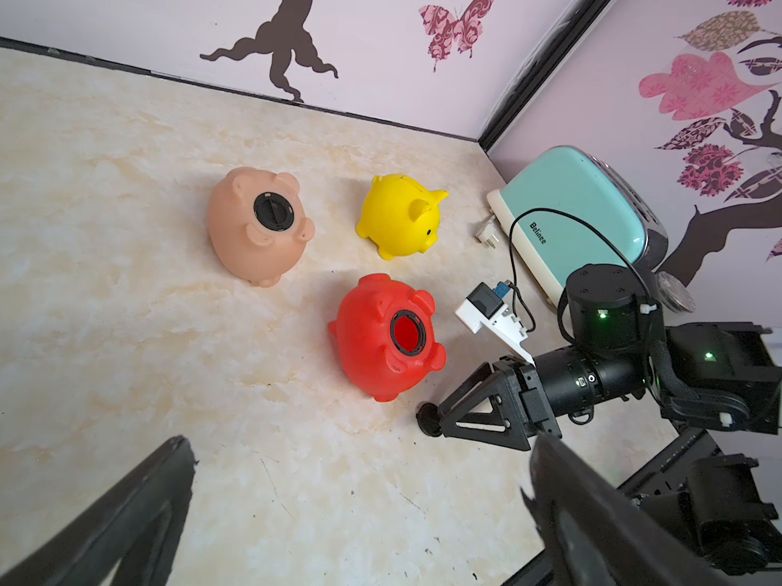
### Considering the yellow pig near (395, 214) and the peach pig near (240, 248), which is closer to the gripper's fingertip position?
The peach pig.

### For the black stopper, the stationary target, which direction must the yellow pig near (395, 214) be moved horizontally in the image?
Left.

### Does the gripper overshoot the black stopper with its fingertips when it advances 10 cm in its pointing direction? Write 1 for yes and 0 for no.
0

